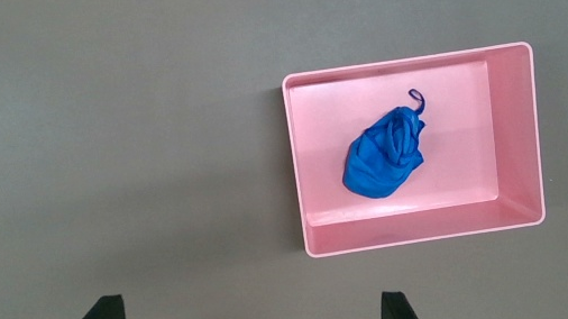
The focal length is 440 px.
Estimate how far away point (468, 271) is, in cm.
68.3
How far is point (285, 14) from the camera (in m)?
0.632
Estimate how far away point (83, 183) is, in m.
0.659
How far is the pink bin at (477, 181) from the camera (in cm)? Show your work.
Real size ≈ 33.6 cm
Opposite edges: (294, 167), (537, 132)
Size in the image = √((537 - 294)² + (167 - 132)²) = 246 px
Distance = focal length × real size / size in the image = 440 × 33.6 / 246 = 60.1 cm
